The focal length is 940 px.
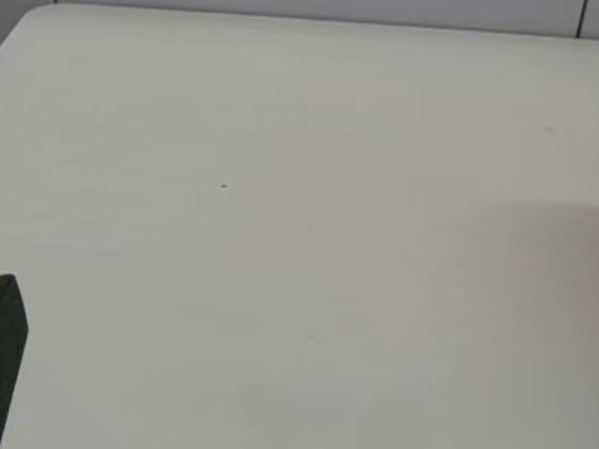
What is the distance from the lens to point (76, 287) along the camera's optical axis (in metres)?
0.442

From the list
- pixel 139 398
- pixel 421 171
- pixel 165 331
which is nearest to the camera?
pixel 139 398

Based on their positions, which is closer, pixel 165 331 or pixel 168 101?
pixel 165 331

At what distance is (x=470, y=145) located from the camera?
1.910 ft

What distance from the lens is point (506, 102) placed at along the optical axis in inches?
25.04

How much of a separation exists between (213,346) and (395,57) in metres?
0.336

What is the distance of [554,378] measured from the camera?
1.342 ft

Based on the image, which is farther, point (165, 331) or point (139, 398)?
point (165, 331)

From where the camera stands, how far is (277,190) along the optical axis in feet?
1.724

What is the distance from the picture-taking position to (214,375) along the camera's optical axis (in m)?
0.398

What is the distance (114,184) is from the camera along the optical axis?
1.708ft

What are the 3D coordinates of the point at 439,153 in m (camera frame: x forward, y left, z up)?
(0.573, -0.084, 0.041)

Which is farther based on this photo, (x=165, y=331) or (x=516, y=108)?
(x=516, y=108)

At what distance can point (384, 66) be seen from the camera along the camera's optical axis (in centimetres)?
67.2

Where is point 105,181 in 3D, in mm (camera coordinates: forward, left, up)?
(523, 106, 22)

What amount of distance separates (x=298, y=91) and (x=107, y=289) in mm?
236

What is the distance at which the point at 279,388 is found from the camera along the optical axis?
39.4 centimetres

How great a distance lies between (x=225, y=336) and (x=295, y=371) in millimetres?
38

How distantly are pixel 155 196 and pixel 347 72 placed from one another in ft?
0.668

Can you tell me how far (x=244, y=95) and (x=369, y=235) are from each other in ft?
0.551

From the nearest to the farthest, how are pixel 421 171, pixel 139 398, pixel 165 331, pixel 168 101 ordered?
1. pixel 139 398
2. pixel 165 331
3. pixel 421 171
4. pixel 168 101

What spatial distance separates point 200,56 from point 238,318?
0.935 ft

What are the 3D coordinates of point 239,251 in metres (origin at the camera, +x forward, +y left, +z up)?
(0.475, 0.030, -0.014)
